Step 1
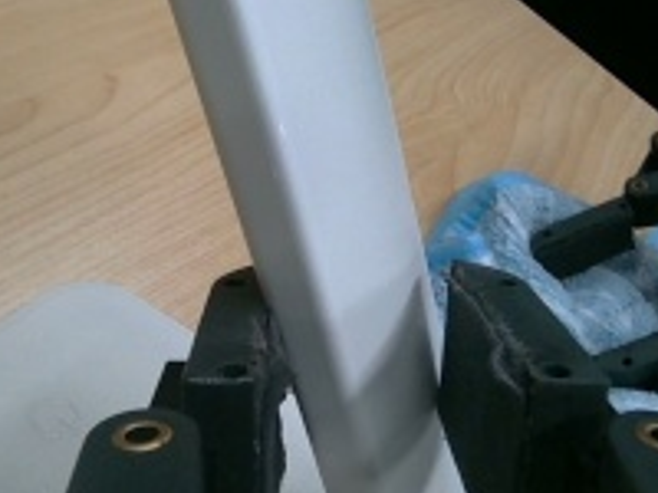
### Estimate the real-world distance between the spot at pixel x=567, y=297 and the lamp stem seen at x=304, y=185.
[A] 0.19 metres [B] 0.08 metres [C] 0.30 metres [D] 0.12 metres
A

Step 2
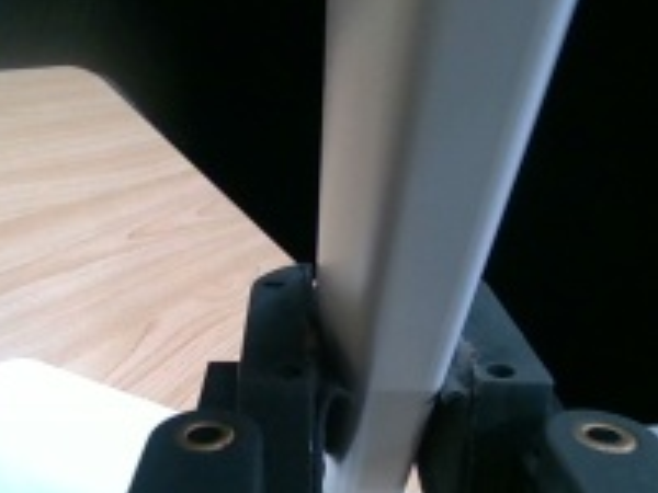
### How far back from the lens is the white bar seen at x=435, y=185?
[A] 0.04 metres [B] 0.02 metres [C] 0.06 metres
C

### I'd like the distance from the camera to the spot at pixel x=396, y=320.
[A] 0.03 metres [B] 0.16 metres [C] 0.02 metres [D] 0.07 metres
D

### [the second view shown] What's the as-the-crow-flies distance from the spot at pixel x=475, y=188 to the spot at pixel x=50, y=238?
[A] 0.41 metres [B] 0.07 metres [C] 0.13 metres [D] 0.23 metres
A

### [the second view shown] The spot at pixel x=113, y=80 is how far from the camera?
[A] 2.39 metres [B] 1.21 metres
B

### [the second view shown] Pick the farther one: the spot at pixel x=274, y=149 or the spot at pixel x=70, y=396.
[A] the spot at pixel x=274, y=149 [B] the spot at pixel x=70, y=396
A

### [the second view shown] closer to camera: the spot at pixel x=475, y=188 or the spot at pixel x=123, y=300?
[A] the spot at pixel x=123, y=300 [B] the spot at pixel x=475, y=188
B

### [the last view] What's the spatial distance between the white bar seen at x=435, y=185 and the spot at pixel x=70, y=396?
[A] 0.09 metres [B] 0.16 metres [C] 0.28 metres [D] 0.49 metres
B

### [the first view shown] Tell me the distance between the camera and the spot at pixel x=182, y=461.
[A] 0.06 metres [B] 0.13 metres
A

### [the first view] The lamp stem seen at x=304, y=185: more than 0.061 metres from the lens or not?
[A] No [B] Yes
B

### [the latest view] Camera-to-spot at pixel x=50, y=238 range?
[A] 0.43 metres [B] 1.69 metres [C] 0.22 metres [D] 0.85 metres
A

